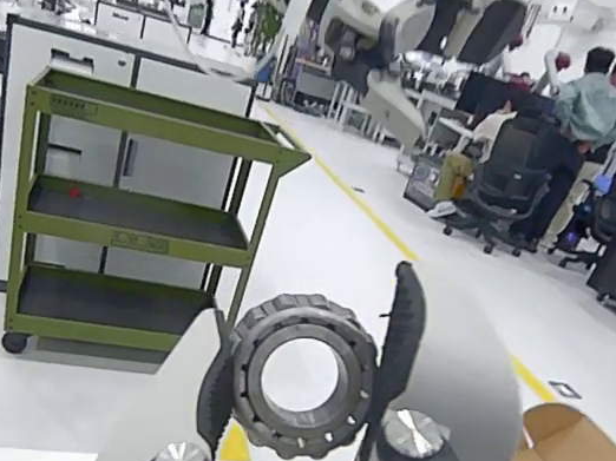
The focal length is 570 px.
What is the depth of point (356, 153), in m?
5.24
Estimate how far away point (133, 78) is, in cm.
158.9
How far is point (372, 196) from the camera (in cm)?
420.8
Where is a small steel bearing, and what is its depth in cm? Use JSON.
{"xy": [293, 316], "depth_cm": 12.2}
